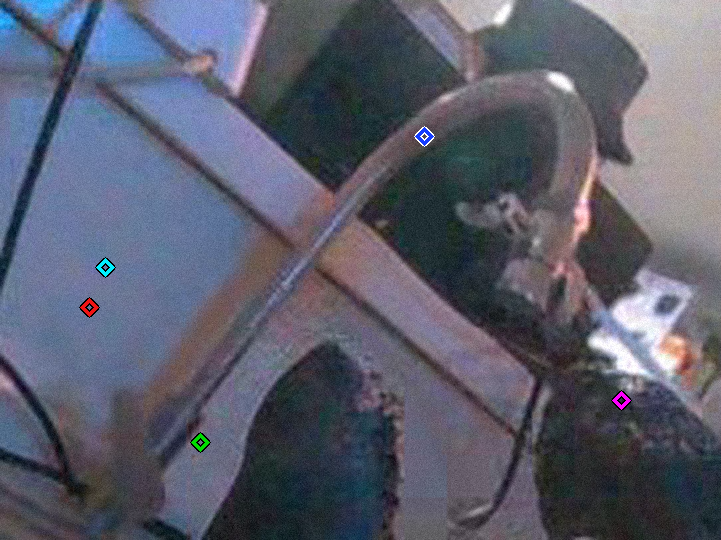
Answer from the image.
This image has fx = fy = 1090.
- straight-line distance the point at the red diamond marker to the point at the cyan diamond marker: 2.4 cm
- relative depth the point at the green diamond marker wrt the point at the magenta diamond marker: 55.8 cm
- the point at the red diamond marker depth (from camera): 58.7 cm
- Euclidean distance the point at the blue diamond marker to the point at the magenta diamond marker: 49.4 cm
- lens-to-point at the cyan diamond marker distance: 59.0 cm
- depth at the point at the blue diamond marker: 57.4 cm
